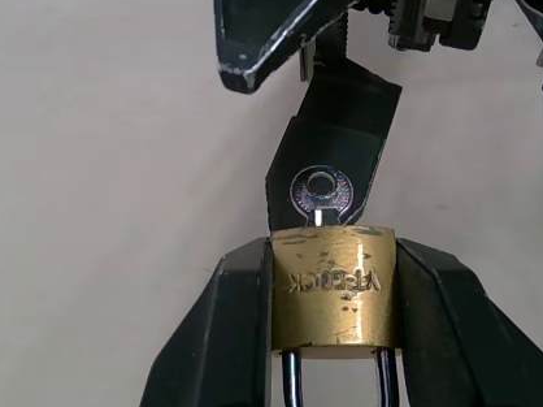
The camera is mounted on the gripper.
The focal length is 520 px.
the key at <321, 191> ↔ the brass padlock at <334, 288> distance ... 1.0 inches
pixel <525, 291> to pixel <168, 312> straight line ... 5.5 inches
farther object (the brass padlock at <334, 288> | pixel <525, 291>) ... pixel <525, 291>
